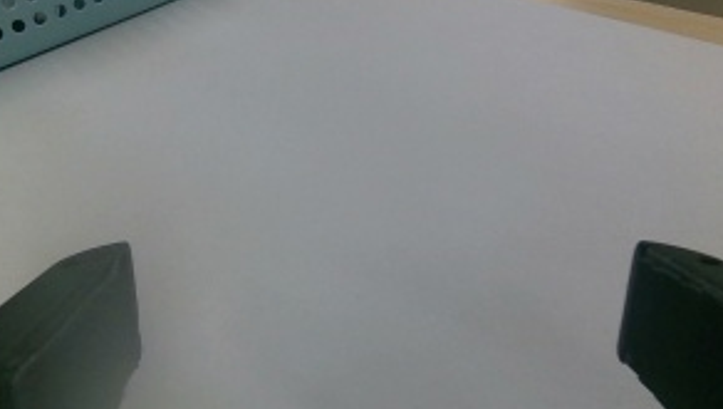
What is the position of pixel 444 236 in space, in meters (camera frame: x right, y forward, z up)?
(0.034, 0.228, -0.014)

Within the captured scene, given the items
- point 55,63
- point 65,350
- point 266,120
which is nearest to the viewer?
point 65,350

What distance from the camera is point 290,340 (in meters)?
0.188

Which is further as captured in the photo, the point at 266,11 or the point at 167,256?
the point at 266,11

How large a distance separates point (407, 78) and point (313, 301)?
0.176 meters

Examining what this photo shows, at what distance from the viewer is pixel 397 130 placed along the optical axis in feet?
0.943

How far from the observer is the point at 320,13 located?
0.402 metres

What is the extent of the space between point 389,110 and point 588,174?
10.7 cm

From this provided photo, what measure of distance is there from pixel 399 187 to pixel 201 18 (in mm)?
239

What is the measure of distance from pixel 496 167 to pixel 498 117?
0.145ft

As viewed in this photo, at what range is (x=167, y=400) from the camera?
170 mm

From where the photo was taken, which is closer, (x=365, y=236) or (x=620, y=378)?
(x=620, y=378)

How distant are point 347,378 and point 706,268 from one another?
120 millimetres

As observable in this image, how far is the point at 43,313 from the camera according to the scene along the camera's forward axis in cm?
6.7

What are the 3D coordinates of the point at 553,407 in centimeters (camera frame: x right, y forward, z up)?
(6.1, 17.1, -6.5)

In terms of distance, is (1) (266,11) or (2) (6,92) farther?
(1) (266,11)

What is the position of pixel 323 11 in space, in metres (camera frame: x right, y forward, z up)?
(-0.029, 0.407, 0.144)

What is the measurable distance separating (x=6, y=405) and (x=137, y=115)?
269mm

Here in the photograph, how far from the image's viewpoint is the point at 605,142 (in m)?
0.280

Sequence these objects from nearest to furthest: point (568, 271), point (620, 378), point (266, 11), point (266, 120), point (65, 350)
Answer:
point (65, 350)
point (620, 378)
point (568, 271)
point (266, 120)
point (266, 11)

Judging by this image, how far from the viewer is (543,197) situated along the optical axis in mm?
248

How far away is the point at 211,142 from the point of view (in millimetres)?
279

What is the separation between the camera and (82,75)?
0.335 metres
